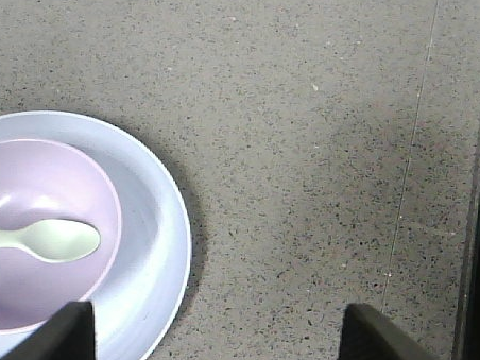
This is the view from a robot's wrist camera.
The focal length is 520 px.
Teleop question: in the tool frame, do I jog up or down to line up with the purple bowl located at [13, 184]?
down
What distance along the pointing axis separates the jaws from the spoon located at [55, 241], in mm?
250 millimetres
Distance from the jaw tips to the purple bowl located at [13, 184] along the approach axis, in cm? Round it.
28 centimetres
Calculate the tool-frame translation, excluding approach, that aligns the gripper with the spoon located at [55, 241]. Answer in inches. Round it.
5 inches to the left / 4 inches down
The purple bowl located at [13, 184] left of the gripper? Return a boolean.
true
